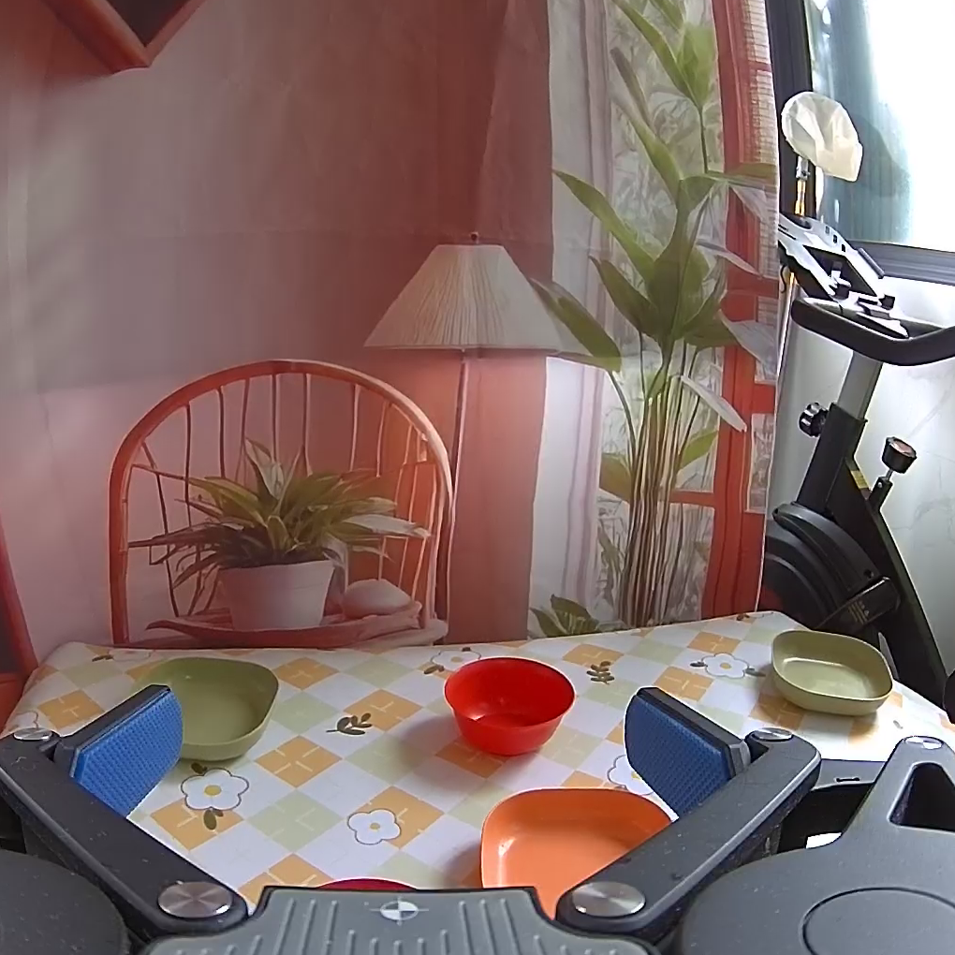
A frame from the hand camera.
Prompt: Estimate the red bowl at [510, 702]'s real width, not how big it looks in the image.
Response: 11.3 centimetres

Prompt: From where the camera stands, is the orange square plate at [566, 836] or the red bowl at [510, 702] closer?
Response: The orange square plate

